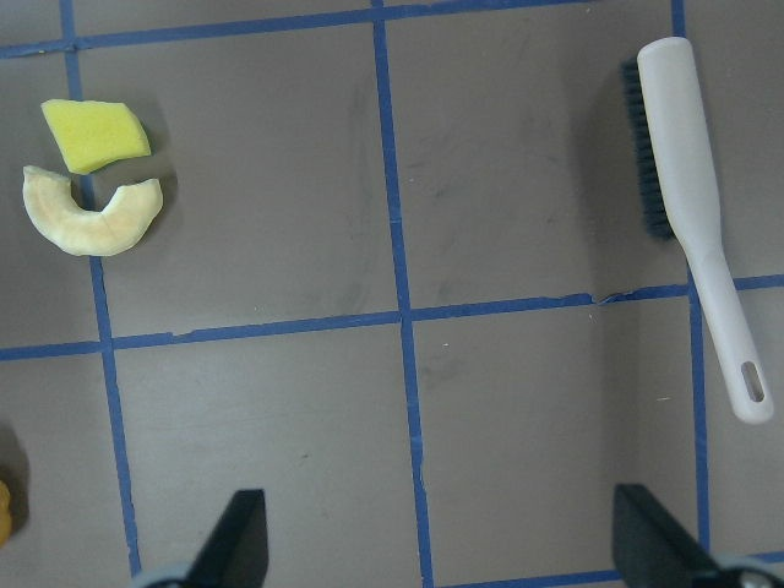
The lateral correction needed for the white brush handle at (668, 70) is to the right.
The axial distance from the jaws to the white brush handle at (668, 70) is 25.4 cm.
